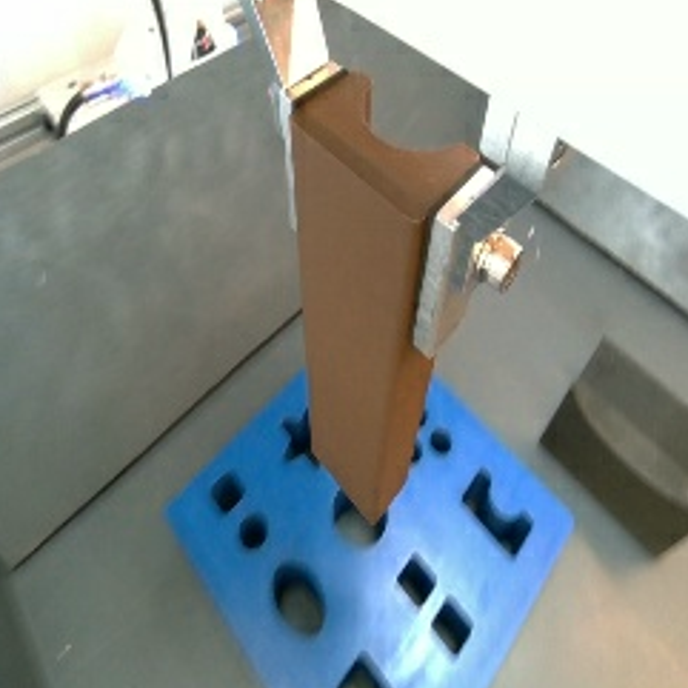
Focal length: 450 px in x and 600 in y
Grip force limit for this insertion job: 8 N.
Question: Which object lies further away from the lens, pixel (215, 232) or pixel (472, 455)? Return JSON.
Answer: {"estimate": "pixel (215, 232)"}

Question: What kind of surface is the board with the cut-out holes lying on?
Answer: A flat grey surface

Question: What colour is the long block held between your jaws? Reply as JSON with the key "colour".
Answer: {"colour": "brown"}

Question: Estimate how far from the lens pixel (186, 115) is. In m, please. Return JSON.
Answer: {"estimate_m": 0.412}

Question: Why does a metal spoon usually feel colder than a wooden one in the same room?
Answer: Metal conducts heat away from your hand faster than wood does.

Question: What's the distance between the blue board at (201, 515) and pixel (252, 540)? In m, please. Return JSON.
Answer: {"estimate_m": 0.048}

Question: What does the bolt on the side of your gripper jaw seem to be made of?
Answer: It seems to be made of shiny metal.

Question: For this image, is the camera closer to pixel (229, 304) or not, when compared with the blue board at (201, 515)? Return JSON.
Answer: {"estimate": false}

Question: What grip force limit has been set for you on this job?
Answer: The grip force limit is 8 N.

